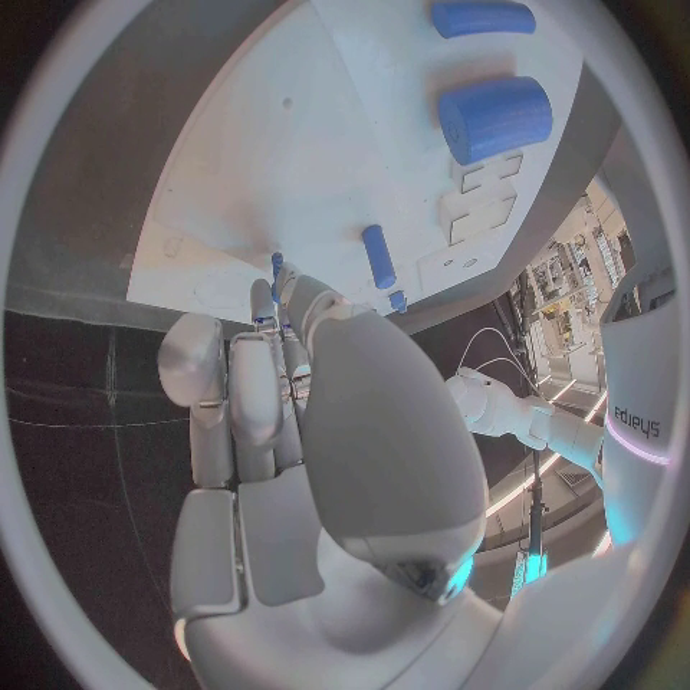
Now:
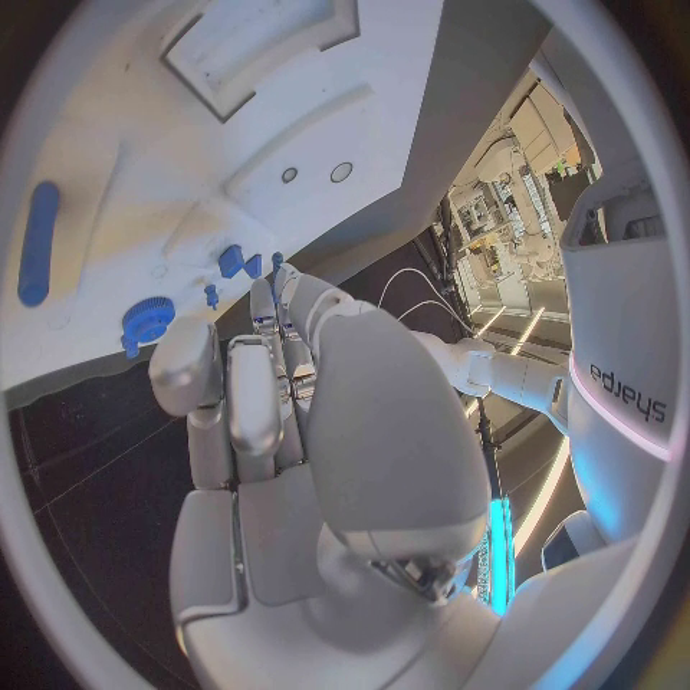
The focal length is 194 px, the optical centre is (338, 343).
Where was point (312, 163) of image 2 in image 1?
[458, 255]
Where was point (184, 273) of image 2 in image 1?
[366, 296]
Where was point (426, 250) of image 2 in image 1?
[503, 311]
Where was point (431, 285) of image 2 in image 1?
[507, 343]
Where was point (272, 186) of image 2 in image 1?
[436, 263]
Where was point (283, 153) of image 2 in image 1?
[450, 250]
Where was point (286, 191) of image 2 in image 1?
[440, 267]
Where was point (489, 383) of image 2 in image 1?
[546, 437]
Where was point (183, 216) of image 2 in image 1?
[393, 266]
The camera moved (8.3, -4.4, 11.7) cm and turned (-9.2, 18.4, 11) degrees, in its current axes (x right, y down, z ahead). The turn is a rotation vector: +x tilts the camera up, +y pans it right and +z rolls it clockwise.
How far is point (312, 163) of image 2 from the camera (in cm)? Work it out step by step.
Same point in image 1: (458, 255)
Lens distortion: too large to triangulate
Depth ≈ 12.5 cm
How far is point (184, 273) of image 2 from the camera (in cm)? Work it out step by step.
Same point in image 1: (366, 296)
Lens distortion: too large to triangulate
Depth ≈ 14.5 cm
